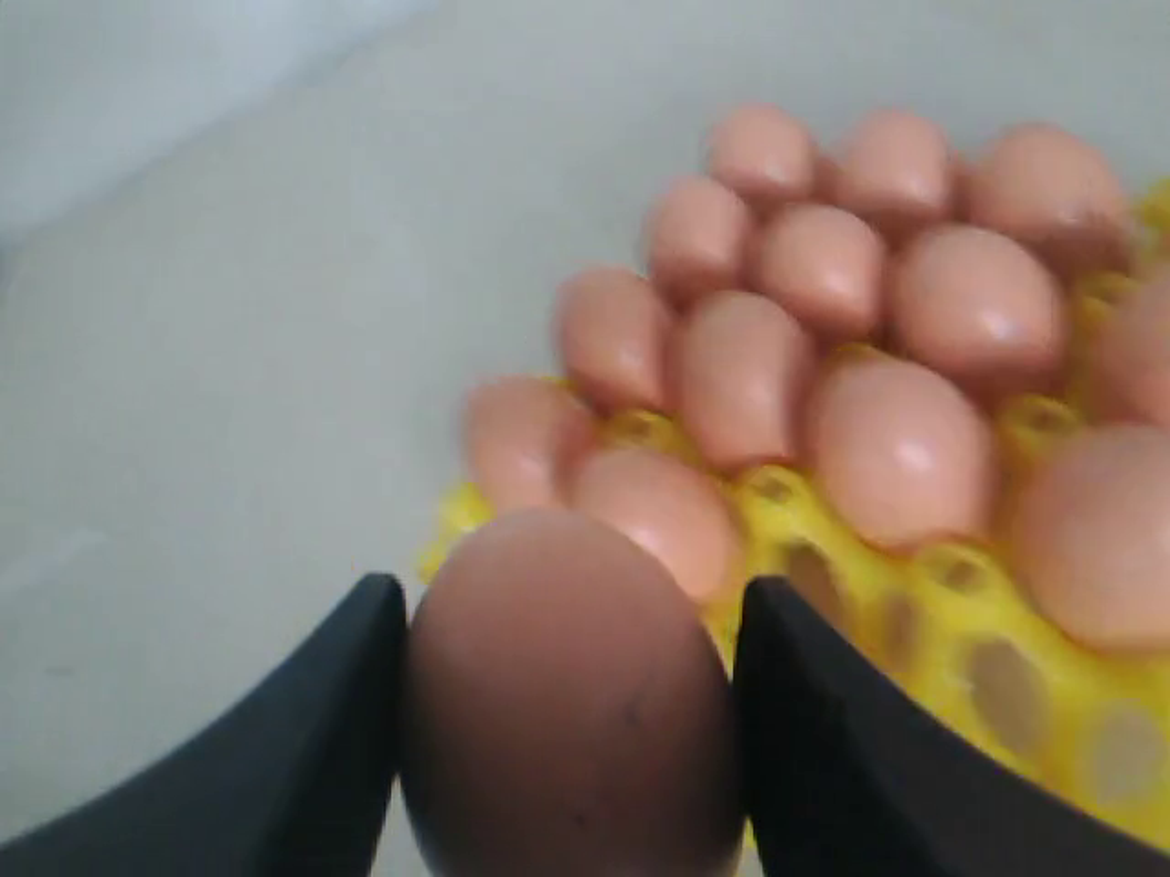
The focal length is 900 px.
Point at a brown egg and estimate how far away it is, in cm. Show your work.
Location: (900, 446)
Opposite edges: (882, 356), (919, 544)
Span in the image = sqrt((919 - 882)**2 + (544 - 356)**2) = 192 px
True span ~ 4.9 cm
Depth = focal length * true span / span in the image = 900 * 4.9 / 192 = 23.0 cm
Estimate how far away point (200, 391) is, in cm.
48.4
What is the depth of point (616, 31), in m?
0.593
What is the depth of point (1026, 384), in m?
0.234
